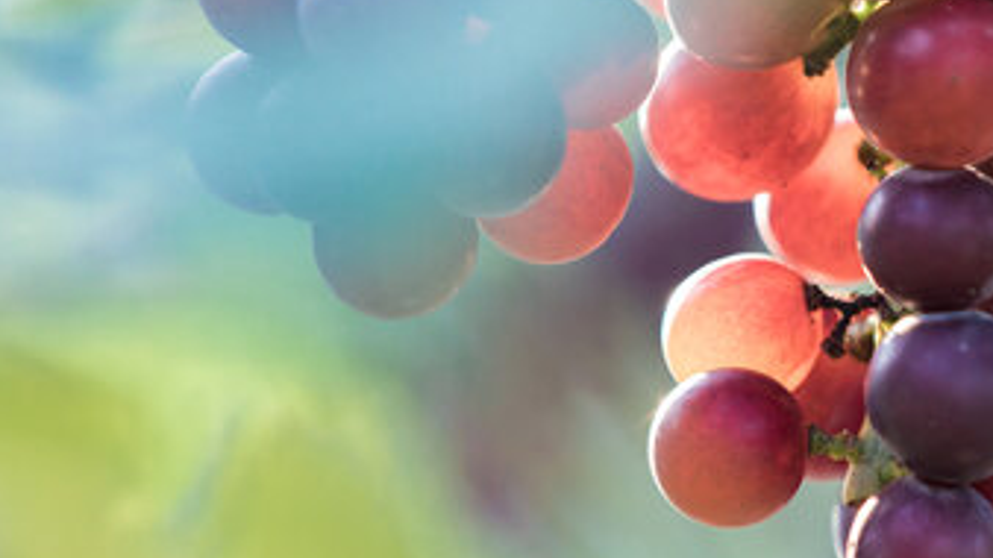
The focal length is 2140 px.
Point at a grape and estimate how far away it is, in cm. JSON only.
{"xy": [735, 124], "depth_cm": 26.1}
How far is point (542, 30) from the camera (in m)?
0.229
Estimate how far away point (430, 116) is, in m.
0.219
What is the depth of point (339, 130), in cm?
22.1
